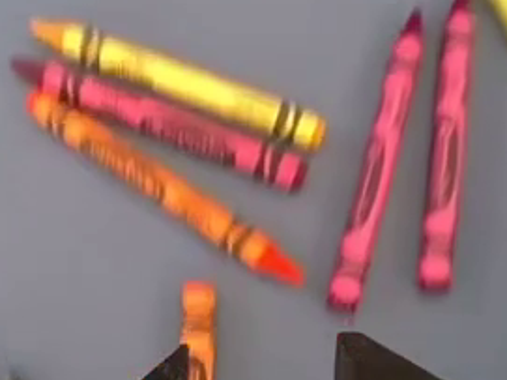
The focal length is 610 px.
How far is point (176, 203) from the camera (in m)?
0.17
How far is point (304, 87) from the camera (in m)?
0.18
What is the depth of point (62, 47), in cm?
17.6
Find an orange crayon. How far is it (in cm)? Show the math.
Position in the image: (85, 135)
Opposite edges: (28, 97), (303, 281)
Size in pixels = sqrt((303 - 28)^2 + (281 - 97)^2) = 331 px
True size: about 9.3 cm
Depth = focal length * true size / size in pixels = 610 * 9.3 / 331 = 17.1 cm
